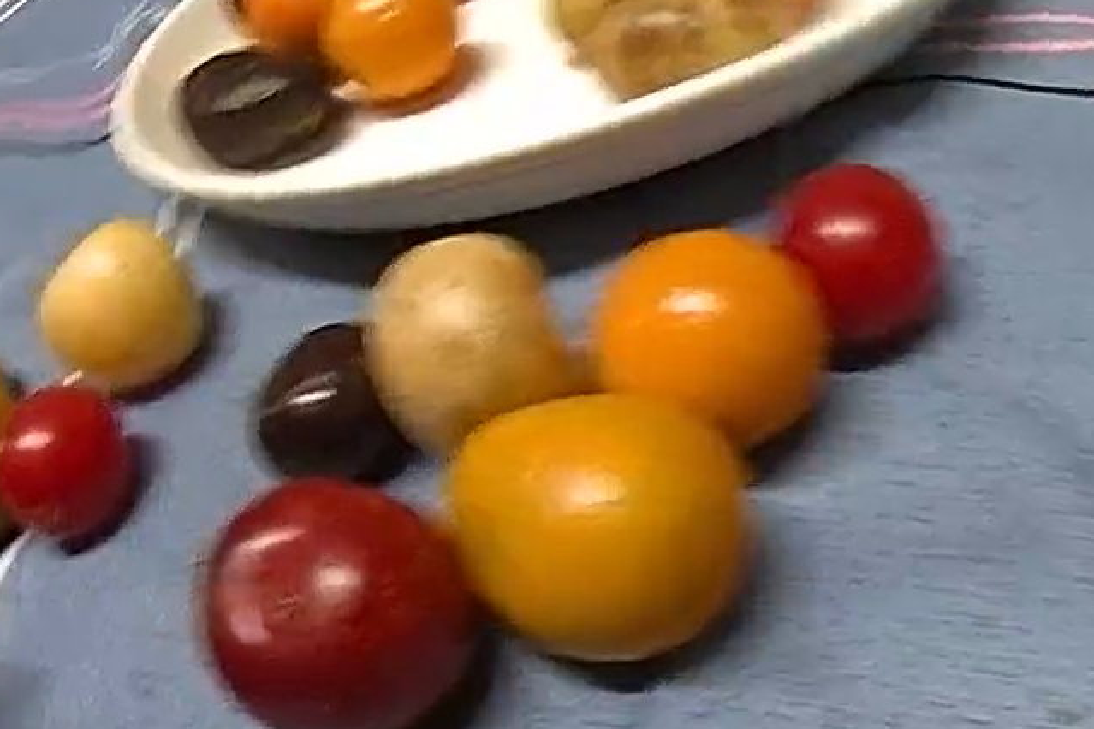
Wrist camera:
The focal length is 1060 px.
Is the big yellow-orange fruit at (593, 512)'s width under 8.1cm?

yes

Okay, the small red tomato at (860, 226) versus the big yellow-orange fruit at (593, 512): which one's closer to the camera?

big yellow-orange fruit

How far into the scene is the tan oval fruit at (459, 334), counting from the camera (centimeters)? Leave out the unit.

15.4

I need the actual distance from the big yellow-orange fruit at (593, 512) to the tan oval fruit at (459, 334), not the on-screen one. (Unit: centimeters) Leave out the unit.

4.2

